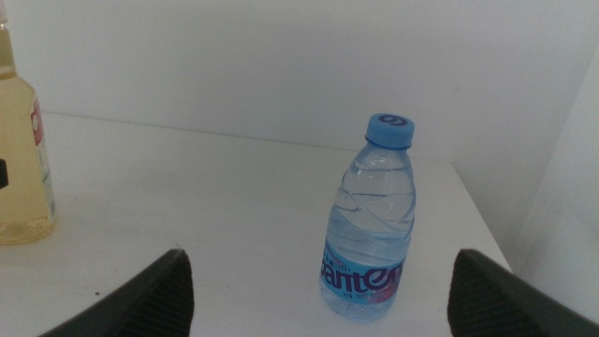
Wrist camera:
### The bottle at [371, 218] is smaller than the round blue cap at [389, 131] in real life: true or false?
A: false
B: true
A

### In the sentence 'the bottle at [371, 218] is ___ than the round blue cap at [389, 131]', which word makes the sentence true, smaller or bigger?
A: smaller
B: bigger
B

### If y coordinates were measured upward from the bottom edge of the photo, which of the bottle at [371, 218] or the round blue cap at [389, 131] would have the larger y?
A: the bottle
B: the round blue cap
B

